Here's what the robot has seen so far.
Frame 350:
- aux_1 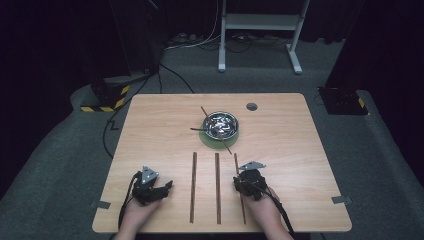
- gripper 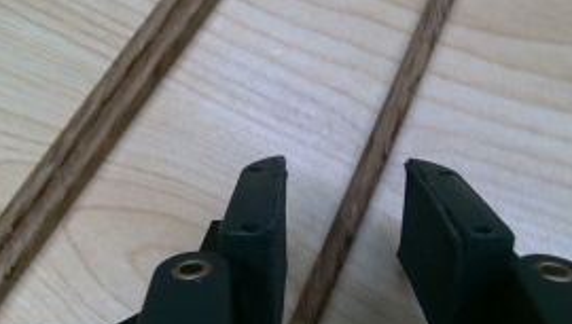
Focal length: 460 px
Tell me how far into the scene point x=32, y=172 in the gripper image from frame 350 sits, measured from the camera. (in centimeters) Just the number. 12.5
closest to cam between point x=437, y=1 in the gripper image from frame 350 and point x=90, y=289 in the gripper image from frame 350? point x=90, y=289 in the gripper image from frame 350
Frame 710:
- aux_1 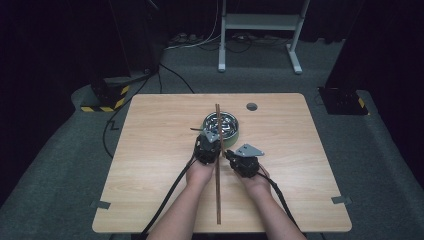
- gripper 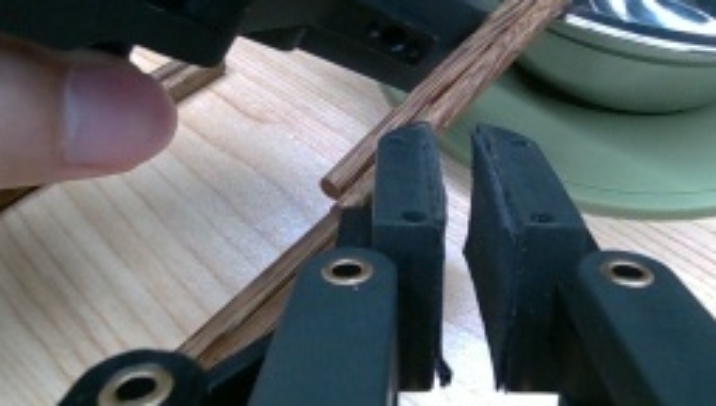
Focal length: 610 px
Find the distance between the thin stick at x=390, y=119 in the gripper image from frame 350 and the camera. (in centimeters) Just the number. 12.6
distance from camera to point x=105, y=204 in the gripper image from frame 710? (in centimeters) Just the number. 17.3
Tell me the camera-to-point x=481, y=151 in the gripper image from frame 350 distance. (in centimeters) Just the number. 12.1
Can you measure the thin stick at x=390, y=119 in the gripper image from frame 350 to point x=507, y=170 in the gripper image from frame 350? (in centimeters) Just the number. 3.3
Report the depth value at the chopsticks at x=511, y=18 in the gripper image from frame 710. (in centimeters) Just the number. 13.2
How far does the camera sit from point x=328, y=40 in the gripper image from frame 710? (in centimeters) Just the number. 9.8
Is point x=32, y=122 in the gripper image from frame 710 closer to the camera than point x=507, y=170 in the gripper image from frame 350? yes
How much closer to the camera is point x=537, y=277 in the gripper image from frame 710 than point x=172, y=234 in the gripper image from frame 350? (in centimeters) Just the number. 2.7
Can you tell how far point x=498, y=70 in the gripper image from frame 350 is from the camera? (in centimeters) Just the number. 13.0
